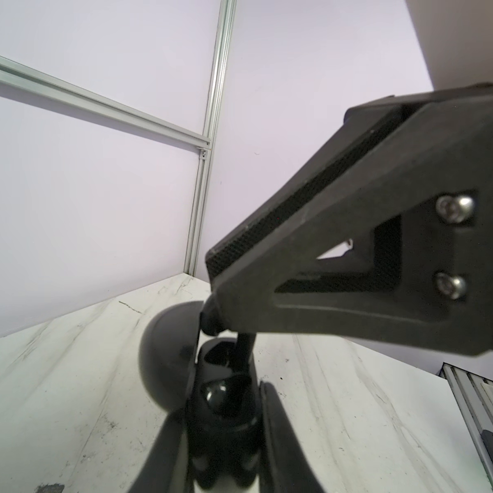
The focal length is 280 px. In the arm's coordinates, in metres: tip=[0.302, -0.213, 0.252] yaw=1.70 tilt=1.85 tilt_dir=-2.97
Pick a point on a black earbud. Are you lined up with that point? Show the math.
Black earbud: at (244, 347)
Spot straight below the gripper: (229, 399)
Gap right in the picture ≈ 0.002 m
Gap up in the picture ≈ -0.001 m
Picture right, in the arm's axes = (cos(yaw), sin(yaw)) = (cos(1.70), sin(1.70)) = (-0.129, 0.992)
Picture up, in the arm's axes = (-sin(yaw), cos(yaw)) = (-0.992, -0.129)
Move = gap right · picture right + gap up · picture up = 0.002 · (-0.129, 0.992) + (-0.001) · (-0.992, -0.129) = (0.001, 0.002) m
Goal = tip + move = (0.302, -0.213) + (0.001, 0.002) = (0.303, -0.211) m
Distance to move = √(0.001² + 0.002²) = 0.002 m
Lined up (within 0.02 m)? 0.002 < 0.02, so yes
